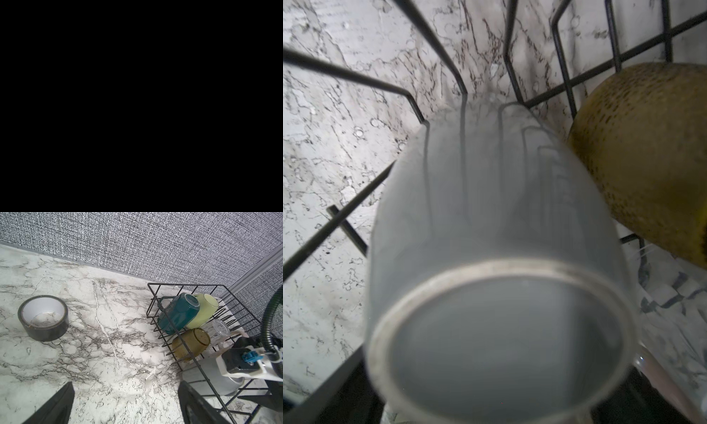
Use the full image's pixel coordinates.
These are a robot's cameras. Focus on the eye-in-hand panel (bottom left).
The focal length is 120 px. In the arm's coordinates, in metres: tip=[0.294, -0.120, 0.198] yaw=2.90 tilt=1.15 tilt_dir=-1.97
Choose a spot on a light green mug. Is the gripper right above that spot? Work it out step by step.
Light green mug: pixel (203, 309)
Spot straight below the gripper: (92, 407)
Error right in the picture ≈ 0.292 m
Error up in the picture ≈ 0.236 m
Picture right, in the arm's axes = (cos(yaw), sin(yaw)) = (cos(2.90), sin(2.90)) = (-0.971, 0.239)
Picture up, in the arm's axes = (-sin(yaw), cos(yaw)) = (-0.239, -0.971)
Move = error right × picture right + error up × picture up = 0.292 × (-0.971, 0.239) + 0.236 × (-0.239, -0.971) = (-0.340, -0.159) m
Target = tip + move = (0.294, -0.120) + (-0.340, -0.159) = (-0.046, -0.279) m
Length of the move = √((-0.340)² + (-0.159)²) = 0.375 m
Lined up (within 0.02 m)? 0.375 ≥ 0.02, so no
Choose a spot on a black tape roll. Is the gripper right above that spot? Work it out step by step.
Black tape roll: pixel (46, 331)
Spot straight below the gripper: (92, 407)
Error right in the picture ≈ -0.120 m
Error up in the picture ≈ 0.121 m
Picture right, in the arm's axes = (cos(yaw), sin(yaw)) = (cos(2.90), sin(2.90)) = (-0.971, 0.239)
Picture up, in the arm's axes = (-sin(yaw), cos(yaw)) = (-0.239, -0.971)
Move = error right × picture right + error up × picture up = -0.120 × (-0.971, 0.239) + 0.121 × (-0.239, -0.971) = (0.088, -0.146) m
Target = tip + move = (0.294, -0.120) + (0.088, -0.146) = (0.382, -0.266) m
Length of the move = √(0.088² + (-0.146)²) = 0.170 m
Lined up (within 0.02 m)? 0.170 ≥ 0.02, so no
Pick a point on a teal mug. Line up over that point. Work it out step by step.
Teal mug: pixel (178, 313)
Spot straight below the gripper: (92, 407)
Error right in the picture ≈ 0.189 m
Error up in the picture ≈ 0.200 m
Picture right, in the arm's axes = (cos(yaw), sin(yaw)) = (cos(2.90), sin(2.90)) = (-0.971, 0.239)
Picture up, in the arm's axes = (-sin(yaw), cos(yaw)) = (-0.239, -0.971)
Move = error right × picture right + error up × picture up = 0.189 × (-0.971, 0.239) + 0.200 × (-0.239, -0.971) = (-0.231, -0.149) m
Target = tip + move = (0.294, -0.120) + (-0.231, -0.149) = (0.063, -0.269) m
Length of the move = √((-0.231)² + (-0.149)²) = 0.275 m
Already lined up (within 0.02 m)? 0.275 ≥ 0.02, so no
